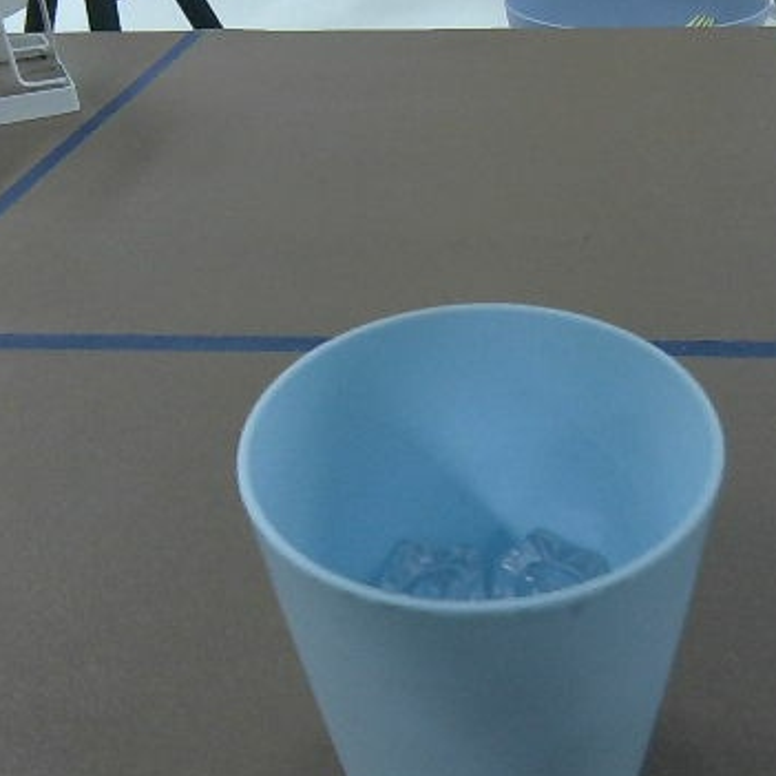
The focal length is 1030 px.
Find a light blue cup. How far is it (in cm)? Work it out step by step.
Position in the image: (487, 724)
Opposite edges: (254, 525), (676, 639)
Apparent size = sqrt((676 - 254)^2 + (639 - 525)^2) = 437 px
Real size: about 6.7 cm
Depth = focal length * real size / apparent size = 1030 * 6.7 / 437 = 15.8 cm
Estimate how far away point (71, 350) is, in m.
0.354
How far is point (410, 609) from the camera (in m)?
0.134
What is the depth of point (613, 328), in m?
0.187
